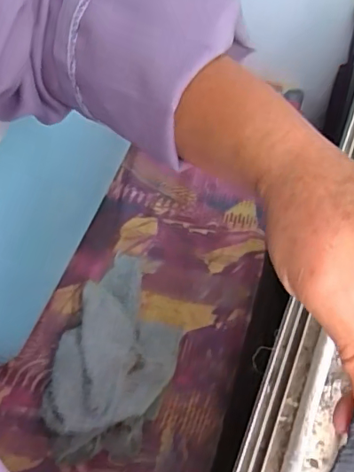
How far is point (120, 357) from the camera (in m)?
0.558
